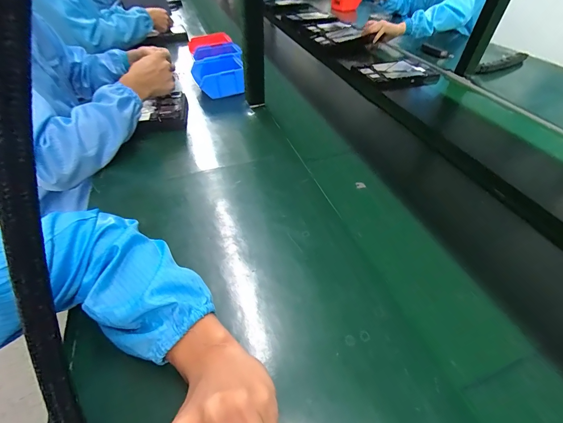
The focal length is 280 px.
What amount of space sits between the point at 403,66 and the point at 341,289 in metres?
0.854

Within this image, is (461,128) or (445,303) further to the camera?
(461,128)

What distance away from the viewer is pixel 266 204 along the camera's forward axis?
1.588 feet

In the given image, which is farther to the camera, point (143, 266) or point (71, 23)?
point (71, 23)

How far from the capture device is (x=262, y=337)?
32.5 centimetres

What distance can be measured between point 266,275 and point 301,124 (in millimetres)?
631

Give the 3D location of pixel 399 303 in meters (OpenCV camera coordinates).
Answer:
(0.152, 0.120, 0.363)

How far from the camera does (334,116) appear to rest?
1505 mm

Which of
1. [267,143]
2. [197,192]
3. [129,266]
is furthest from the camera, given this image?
[267,143]

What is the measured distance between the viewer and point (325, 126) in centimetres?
96.5

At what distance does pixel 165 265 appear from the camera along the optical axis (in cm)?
32.2

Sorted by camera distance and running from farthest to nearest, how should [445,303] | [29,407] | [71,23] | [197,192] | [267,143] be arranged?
[29,407]
[71,23]
[267,143]
[197,192]
[445,303]

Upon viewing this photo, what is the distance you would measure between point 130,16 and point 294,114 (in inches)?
25.65

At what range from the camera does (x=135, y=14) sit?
0.932 metres

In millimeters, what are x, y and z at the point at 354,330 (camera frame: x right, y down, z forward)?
(88, 142, 334)

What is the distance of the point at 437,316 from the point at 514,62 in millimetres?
1039

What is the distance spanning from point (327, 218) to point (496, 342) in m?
0.266

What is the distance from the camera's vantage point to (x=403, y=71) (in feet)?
2.992

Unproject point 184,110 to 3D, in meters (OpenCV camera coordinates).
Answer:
(-0.241, -0.251, 0.693)

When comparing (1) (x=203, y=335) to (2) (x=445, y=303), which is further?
(2) (x=445, y=303)

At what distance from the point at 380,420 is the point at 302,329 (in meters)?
0.112

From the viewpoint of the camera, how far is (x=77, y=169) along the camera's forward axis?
51.1 cm

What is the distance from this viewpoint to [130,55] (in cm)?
75.0
